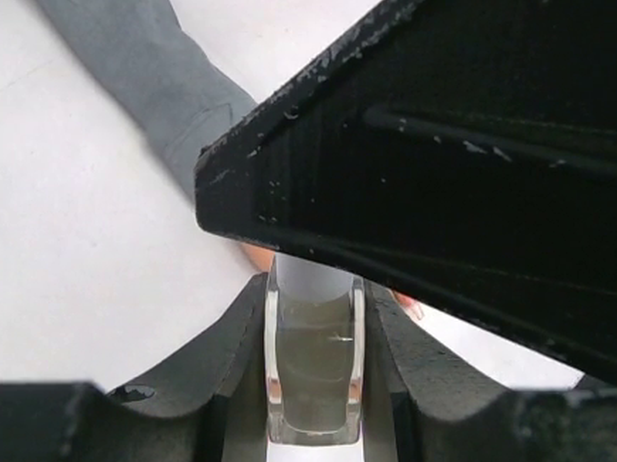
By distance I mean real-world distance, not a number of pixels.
> Now find how far the point at [152, 389] is from the point at [372, 350]. Tell me briefly.
About 4.1 cm apart.
> Now find how far the point at [431, 349] is from the point at [579, 175]. Tell me briefly.
About 4.3 cm apart.
> Now find how far the point at [176, 129] is from the point at [556, 413]. Tell me briefly.
About 36.9 cm apart.
> In this picture, how far from the camera is the point at [372, 350]? Tell me briefly.
10.2 cm from the camera.
> Tell me which of the point at [556, 413] and the point at [176, 129] is more distant from the lens. Answer in a sentence.
That's the point at [176, 129].
> What is the depth value of the point at [431, 349]? Answer in a sentence.
The depth is 9.6 cm.
> Where along the depth axis is the point at [579, 175], counting from the camera? Tell me briefly.
Estimated at 6.3 cm.
> Find which of the point at [152, 389] and the point at [109, 129] lies farther from the camera. Answer in a sentence.
The point at [109, 129] lies farther out.
